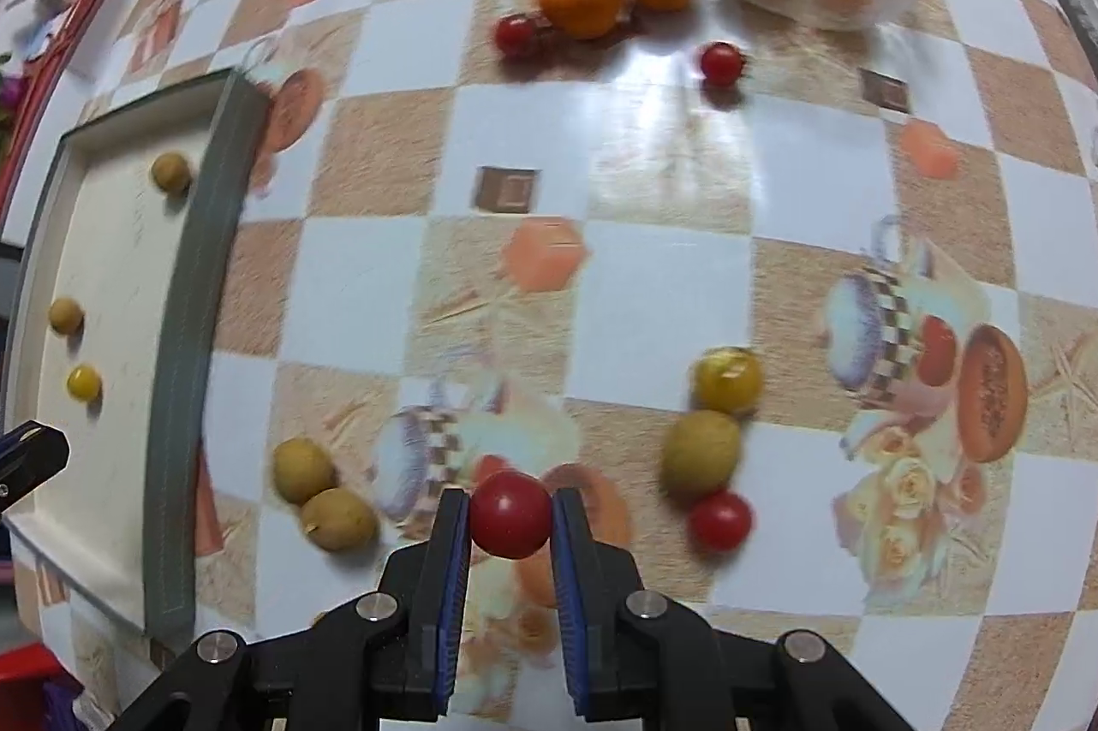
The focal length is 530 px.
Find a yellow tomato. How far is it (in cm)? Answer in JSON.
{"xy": [728, 379], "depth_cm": 15.3}
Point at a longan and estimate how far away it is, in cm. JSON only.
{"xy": [701, 451], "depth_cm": 15.0}
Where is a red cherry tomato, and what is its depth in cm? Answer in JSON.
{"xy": [510, 514], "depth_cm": 11.1}
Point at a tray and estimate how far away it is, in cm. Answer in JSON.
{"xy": [176, 337], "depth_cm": 20.7}
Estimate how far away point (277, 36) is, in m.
0.248
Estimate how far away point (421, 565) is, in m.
0.088
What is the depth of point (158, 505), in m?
0.200
